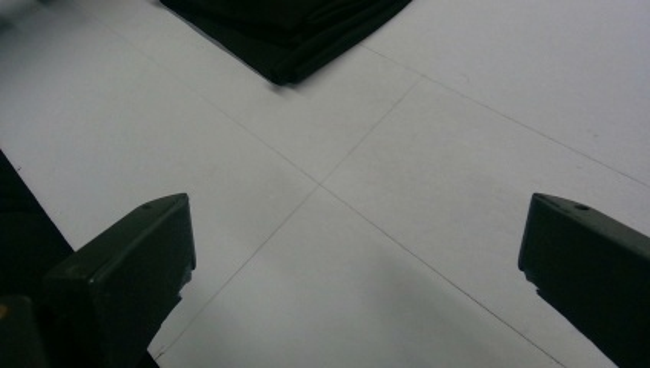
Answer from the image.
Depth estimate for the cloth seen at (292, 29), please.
20.7 centimeters

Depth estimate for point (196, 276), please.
15.6 centimeters

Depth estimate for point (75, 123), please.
21.4 centimeters

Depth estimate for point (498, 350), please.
12.8 centimeters

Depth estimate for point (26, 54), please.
25.4 centimeters

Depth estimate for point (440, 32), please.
21.0 centimeters

